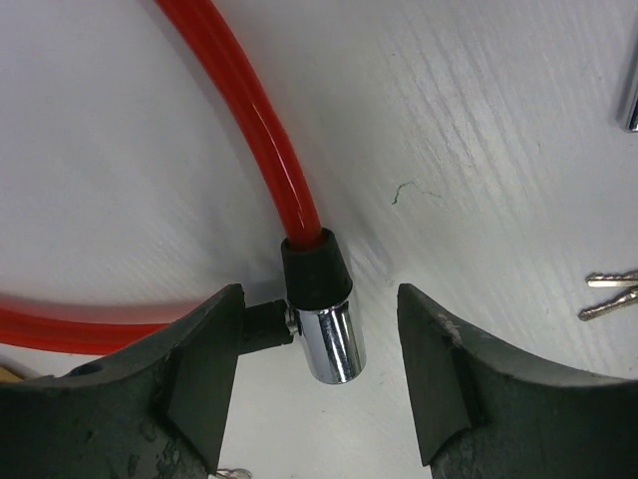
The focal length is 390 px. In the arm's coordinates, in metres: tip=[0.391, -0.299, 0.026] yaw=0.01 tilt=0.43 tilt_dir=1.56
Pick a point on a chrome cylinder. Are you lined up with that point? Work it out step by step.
Chrome cylinder: at (331, 333)
Going straight down, the gripper lands at: (319, 289)
Offset right in the image: about 0.005 m
Offset up in the image: about -0.011 m
Image right, in the arm's axes = (cos(yaw), sin(yaw)) = (cos(0.01), sin(0.01)) = (1.000, 0.010)
Image up, in the arm's axes = (-sin(yaw), cos(yaw)) = (-0.010, 1.000)
Move = offset right * image right + offset up * image up = 0.005 * (1.000, 0.010) + (-0.011) * (-0.010, 1.000) = (0.005, -0.011) m
Target = tip + move = (0.391, -0.299) + (0.005, -0.011) = (0.396, -0.310) m
Distance to move = sqrt(0.005^2 + (-0.011)^2) = 0.012 m
Lined up (within 0.02 m)? 0.012 < 0.02, so yes
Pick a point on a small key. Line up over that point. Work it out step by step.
Small key: at (619, 303)
Going straight down, the gripper lands at: (319, 289)
Offset right in the image: about 0.129 m
Offset up in the image: about -0.015 m
Image right, in the arm's axes = (cos(yaw), sin(yaw)) = (cos(0.01), sin(0.01)) = (1.000, 0.010)
Image up, in the arm's axes = (-sin(yaw), cos(yaw)) = (-0.010, 1.000)
Move = offset right * image right + offset up * image up = 0.129 * (1.000, 0.010) + (-0.015) * (-0.010, 1.000) = (0.129, -0.014) m
Target = tip + move = (0.391, -0.299) + (0.129, -0.014) = (0.520, -0.313) m
Distance to move = sqrt(0.129^2 + (-0.014)^2) = 0.130 m
Lined up before the move (within 0.02 m)? 0.130 >= 0.02, so no
